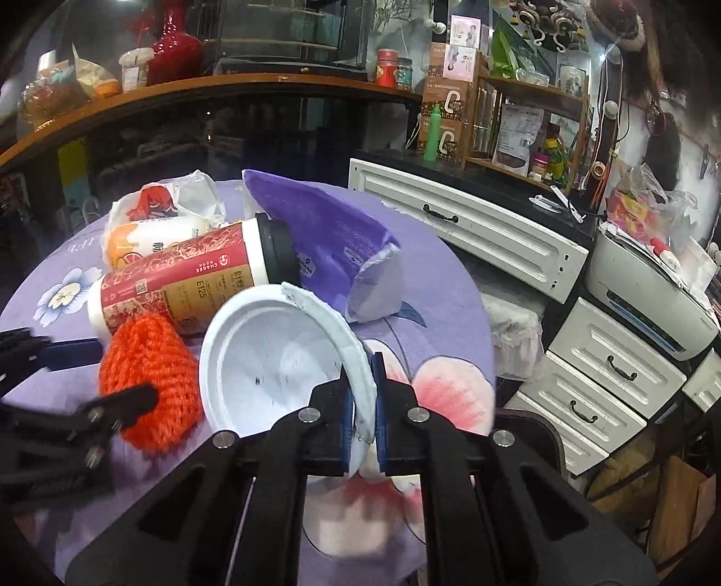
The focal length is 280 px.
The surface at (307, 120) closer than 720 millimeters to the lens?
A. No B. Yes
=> A
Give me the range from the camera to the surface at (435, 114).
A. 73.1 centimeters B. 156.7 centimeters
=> A
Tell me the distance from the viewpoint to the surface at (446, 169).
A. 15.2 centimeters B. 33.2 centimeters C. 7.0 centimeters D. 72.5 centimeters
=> D
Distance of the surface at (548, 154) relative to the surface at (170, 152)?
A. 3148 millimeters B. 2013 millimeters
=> B
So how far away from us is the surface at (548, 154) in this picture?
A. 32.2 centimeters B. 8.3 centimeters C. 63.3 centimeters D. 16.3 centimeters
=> C
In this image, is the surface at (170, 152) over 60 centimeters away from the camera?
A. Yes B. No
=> A
